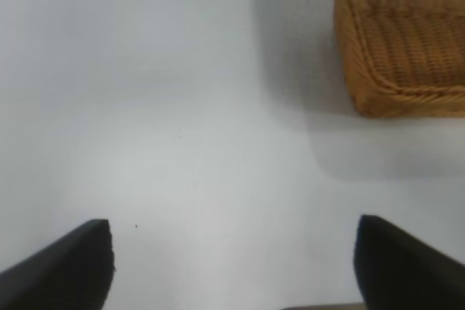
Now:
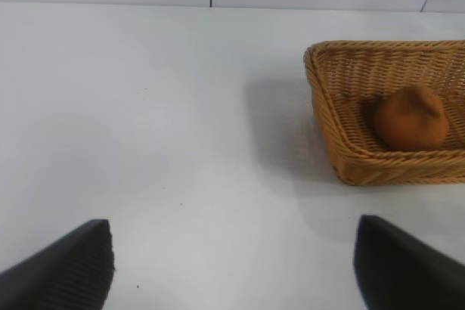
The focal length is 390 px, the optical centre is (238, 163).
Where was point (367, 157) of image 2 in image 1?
[395, 93]
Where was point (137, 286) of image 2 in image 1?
[136, 225]
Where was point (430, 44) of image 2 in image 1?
out of view
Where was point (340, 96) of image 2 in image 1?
[367, 6]
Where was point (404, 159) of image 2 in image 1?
[436, 95]
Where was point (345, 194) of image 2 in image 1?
[362, 127]
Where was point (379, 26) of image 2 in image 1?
out of view
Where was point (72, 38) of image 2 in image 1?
out of view
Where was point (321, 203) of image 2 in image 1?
[334, 136]
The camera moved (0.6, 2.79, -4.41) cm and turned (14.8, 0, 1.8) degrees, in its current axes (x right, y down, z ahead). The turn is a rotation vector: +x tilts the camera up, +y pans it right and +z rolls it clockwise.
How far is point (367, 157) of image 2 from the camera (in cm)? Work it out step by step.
Match in image 1: (395, 93)
Lens distortion: small
With the camera's turn undone = (395, 93) rotated by (-14.8, 0, -1.8) degrees = (392, 190)
Shift in y = 190 − 157 = 33 px
Pixels from centre = 190 − 163 = 27 px
Depth = (focal length × move down − pixels from centre × move ahead) ÷ shift = (390 × 2.79 − 27 × (-4.41)) ÷ 33 = (1088.1 − (-119.07)) ÷ 33 = 1207.17 ÷ 33 = 36.6 cm
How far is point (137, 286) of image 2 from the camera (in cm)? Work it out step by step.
Match in image 1: (136, 225)
Lens distortion: small
With the camera's turn undone = (136, 225) rotated by (-14.8, 0, -1.8) degrees = (132, 339)
Shift in y = 339 − 286 = 53 px
Pixels from centre = 339 − 163 = 176 px
Depth = (focal length × move down − pixels from centre × move ahead) ÷ shift = (390 × 2.79 − 176 × (-4.41)) ÷ 53 = (1088.1 − (-776.16)) ÷ 53 = 1864.26 ÷ 53 = 35.2 cm
